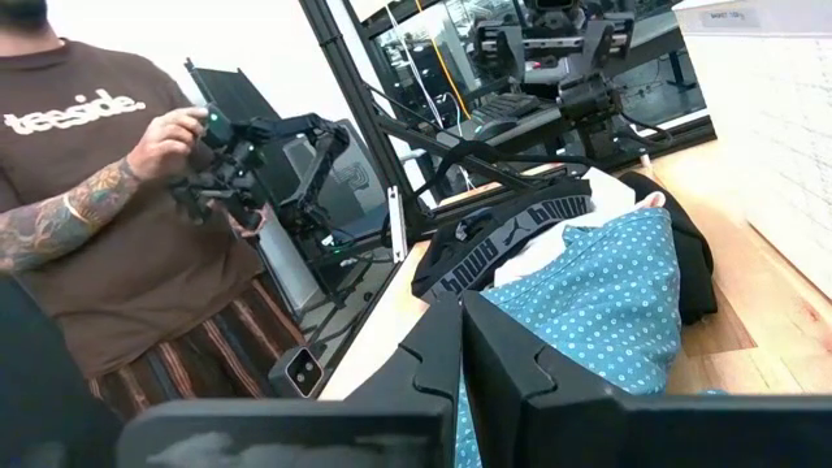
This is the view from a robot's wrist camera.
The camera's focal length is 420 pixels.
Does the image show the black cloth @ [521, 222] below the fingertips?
No.
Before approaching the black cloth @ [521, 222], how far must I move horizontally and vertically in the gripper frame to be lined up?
To center the black cloth @ [521, 222] on the tool axis, the gripper moves 92 mm to the right and 93 mm down.
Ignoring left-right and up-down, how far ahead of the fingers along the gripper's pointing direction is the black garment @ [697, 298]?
193 mm in the pointing direction.
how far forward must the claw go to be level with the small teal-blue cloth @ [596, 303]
Roughly 147 mm.
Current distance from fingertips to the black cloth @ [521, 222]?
355 mm in a straight line.
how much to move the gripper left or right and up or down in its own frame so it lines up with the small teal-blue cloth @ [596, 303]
You'd move 101 mm to the right and 85 mm down.
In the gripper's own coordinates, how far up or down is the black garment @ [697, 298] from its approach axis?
The gripper's vertical error to the black garment @ [697, 298], expressed in its own frame, is 107 mm down.
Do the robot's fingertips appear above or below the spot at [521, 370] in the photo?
In the photo, the robot's fingertips are above the spot at [521, 370].
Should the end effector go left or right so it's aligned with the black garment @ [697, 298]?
right
